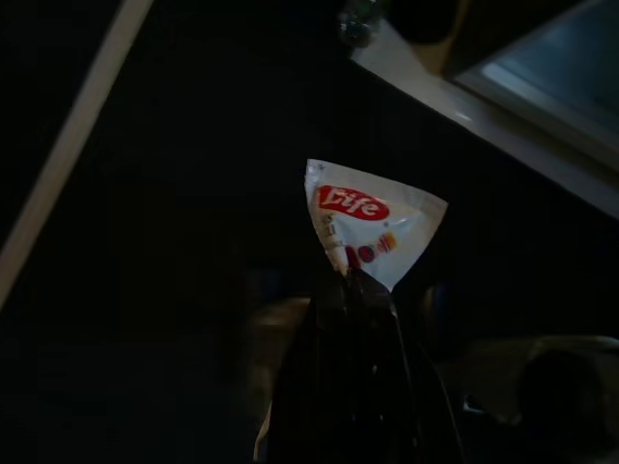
Camera distance of pixel <165, 1> in cm? Just the number.
Answer: 53.6
Between the small white sachet at pixel <369, 223> and pixel <342, 73>, which is at greater depth?
Answer: pixel <342, 73>
Checking: how far is pixel <347, 292> from my camera right now in cm? Just the number.
Answer: 9.3
